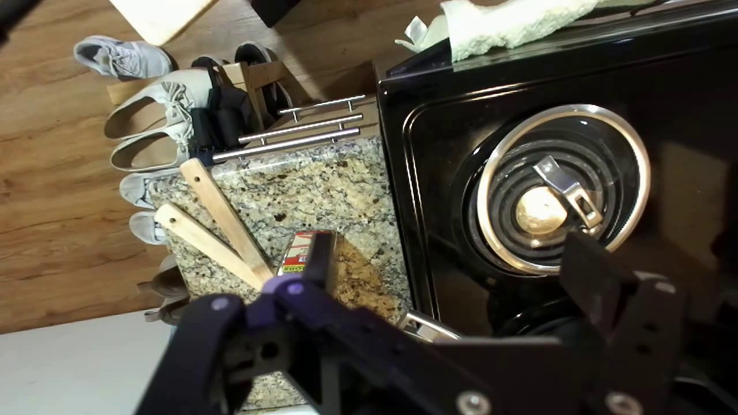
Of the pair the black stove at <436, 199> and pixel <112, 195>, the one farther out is pixel <112, 195>.
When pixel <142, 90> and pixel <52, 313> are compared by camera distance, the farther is pixel <52, 313>.
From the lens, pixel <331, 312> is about 0.102 metres away.
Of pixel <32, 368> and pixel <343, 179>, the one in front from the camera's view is pixel <343, 179>.
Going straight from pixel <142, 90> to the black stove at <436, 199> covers 0.661 metres.
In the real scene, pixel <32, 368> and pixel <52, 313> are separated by 0.280 metres, point to point.
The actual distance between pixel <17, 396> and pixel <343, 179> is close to 1.349 metres.
